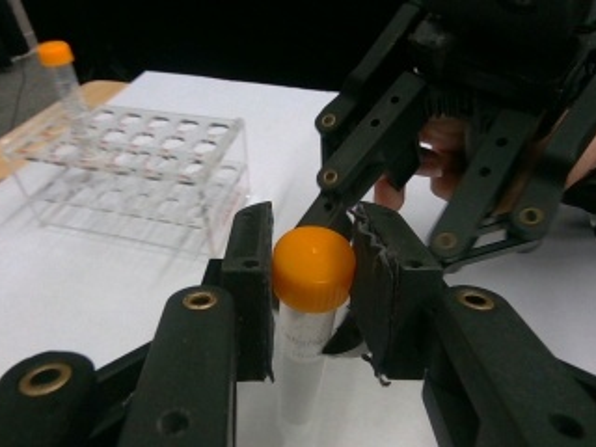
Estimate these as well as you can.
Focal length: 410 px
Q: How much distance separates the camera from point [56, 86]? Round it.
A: about 29 centimetres
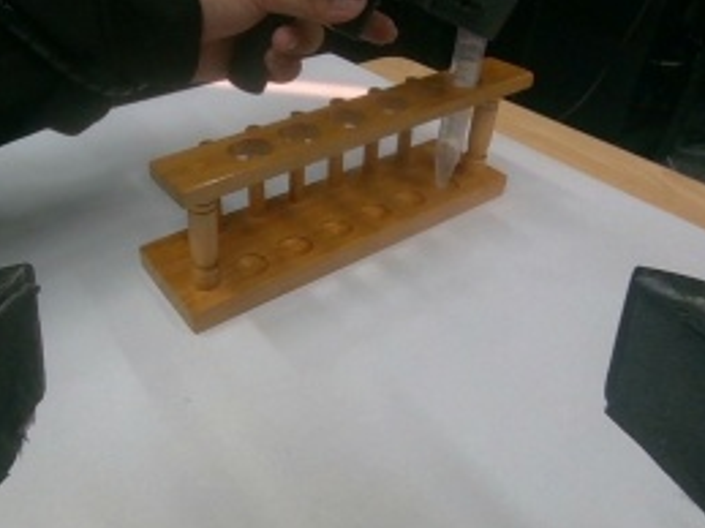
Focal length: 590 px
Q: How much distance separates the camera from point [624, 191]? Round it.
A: about 44 centimetres
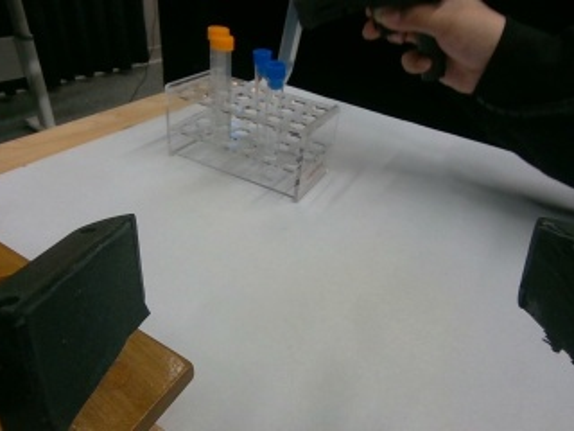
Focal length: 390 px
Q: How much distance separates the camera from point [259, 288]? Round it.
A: about 28 centimetres
